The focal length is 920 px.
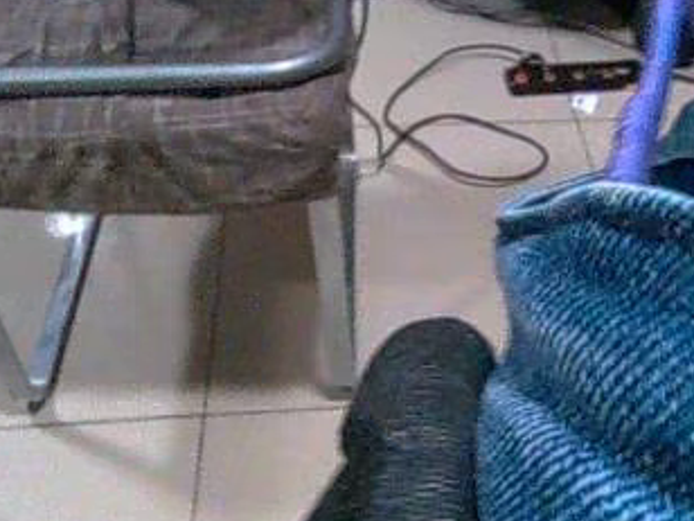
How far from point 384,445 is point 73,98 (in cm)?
84.1

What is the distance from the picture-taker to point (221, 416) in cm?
110.4

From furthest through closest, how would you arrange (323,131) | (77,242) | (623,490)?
1. (77,242)
2. (323,131)
3. (623,490)

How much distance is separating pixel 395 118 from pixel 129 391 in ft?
2.170

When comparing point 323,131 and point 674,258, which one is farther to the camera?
point 323,131

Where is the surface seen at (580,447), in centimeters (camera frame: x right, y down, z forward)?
(1.6, 1.3, 6.0)

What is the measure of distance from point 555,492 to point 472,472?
0.036 feet

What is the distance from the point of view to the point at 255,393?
1.127 m

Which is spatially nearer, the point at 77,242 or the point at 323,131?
the point at 323,131

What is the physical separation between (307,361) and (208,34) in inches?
16.60

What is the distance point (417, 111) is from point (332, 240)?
656mm

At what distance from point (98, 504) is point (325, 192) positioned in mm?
432

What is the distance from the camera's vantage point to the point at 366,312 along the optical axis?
4.052ft

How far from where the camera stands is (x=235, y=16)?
3.143 feet

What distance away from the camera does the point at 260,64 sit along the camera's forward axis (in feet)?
2.828

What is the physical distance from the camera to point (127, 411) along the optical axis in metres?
1.115

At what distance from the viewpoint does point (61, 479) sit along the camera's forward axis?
105.4 centimetres

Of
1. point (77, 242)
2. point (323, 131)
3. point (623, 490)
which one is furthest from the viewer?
point (77, 242)

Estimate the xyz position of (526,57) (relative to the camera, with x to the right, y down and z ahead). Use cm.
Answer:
(32.8, -36.8, 166.2)

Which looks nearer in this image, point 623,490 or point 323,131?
point 623,490

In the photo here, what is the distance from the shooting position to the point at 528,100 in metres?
1.573

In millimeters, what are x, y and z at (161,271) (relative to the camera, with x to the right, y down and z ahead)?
(-244, 18, 1280)

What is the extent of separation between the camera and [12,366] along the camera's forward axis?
106.2cm
